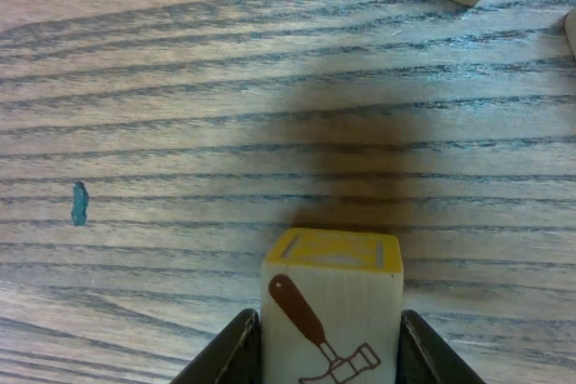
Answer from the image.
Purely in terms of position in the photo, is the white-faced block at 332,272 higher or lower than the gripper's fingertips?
Higher
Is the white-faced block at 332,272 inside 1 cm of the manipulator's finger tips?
No
